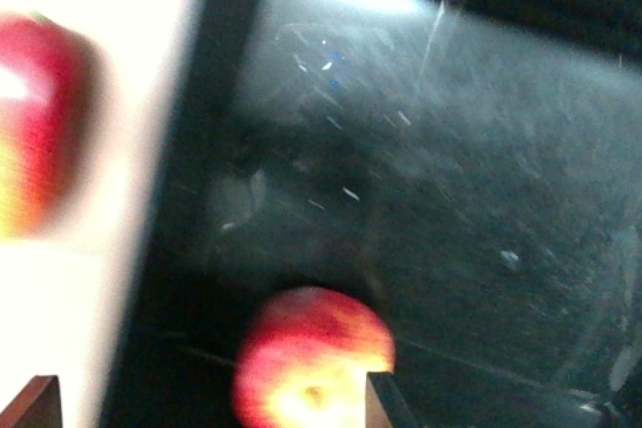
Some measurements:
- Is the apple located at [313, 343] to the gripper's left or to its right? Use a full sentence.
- From the hand's current position, the apple located at [313, 343] is to the right.
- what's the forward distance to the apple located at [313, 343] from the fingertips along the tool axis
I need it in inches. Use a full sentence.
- The forward offset of the apple located at [313, 343] from the gripper's fingertips along the tool axis is 2.2 inches.
